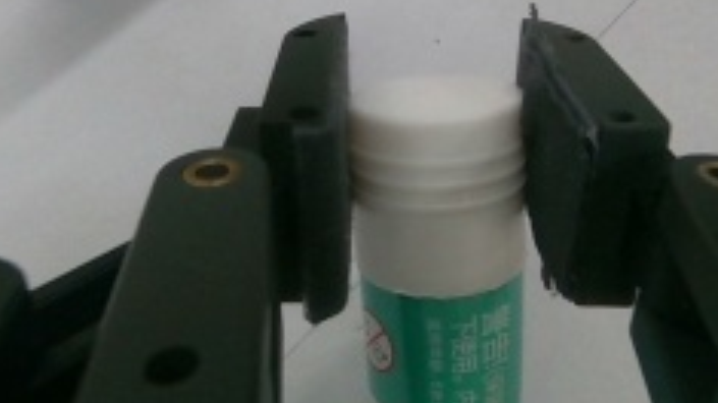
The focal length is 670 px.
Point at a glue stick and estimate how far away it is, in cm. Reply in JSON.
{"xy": [435, 123], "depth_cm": 9.5}
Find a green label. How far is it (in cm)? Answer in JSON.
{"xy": [444, 343], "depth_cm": 9.5}
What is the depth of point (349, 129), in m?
0.097
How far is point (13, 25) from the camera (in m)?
0.187
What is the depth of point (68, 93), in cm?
18.0
